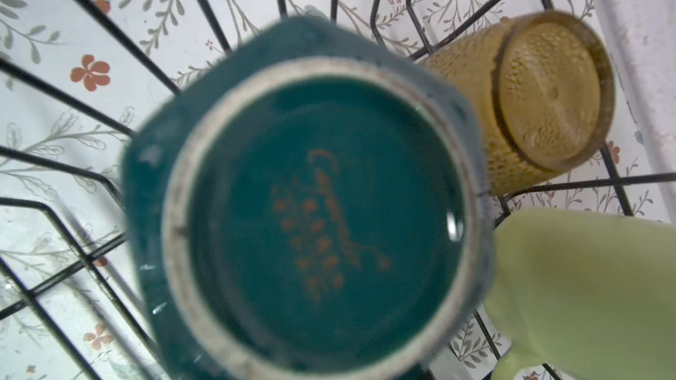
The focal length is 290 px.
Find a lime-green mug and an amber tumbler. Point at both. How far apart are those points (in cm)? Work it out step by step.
Lime-green mug: at (620, 301), depth ≈ 11.4 cm
Amber tumbler: at (540, 98), depth ≈ 9.6 cm
Offset across the image ≈ 8.1 cm
Depth offset = 11.4 - 9.6 = 1.8 cm
Total distance = √(offset across the image² + depth offset²) = √(8.1² + 1.8²) = 8.3 cm
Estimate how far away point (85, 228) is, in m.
0.153
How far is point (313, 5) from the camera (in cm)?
17.6
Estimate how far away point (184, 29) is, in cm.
16.0
